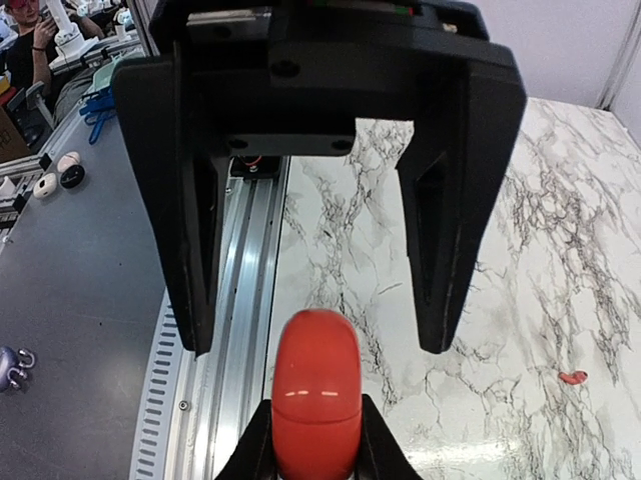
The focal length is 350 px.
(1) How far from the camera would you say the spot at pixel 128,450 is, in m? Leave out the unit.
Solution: 0.266
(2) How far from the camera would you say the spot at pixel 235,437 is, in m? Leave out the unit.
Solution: 0.275
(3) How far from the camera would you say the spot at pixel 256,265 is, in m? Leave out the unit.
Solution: 0.383
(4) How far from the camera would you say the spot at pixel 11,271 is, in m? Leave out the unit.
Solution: 0.401
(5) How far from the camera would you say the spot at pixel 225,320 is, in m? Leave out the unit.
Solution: 0.346
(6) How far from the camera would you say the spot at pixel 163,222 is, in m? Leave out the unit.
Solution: 0.079
